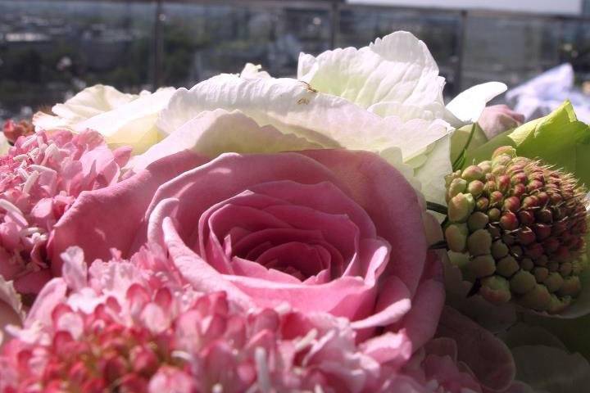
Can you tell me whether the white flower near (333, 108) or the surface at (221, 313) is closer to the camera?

The surface at (221, 313)

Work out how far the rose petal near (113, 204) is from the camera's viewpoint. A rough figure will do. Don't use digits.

Nineteen centimetres

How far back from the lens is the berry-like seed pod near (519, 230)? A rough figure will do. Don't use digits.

Twenty centimetres

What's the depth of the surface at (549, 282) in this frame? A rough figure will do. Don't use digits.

Twenty-one centimetres

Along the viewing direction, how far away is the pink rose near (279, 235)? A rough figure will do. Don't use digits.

Twenty centimetres

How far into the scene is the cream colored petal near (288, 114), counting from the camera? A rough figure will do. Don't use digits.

Twenty centimetres

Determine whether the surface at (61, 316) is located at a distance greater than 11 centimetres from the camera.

Yes

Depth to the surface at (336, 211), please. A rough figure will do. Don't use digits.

Twenty centimetres

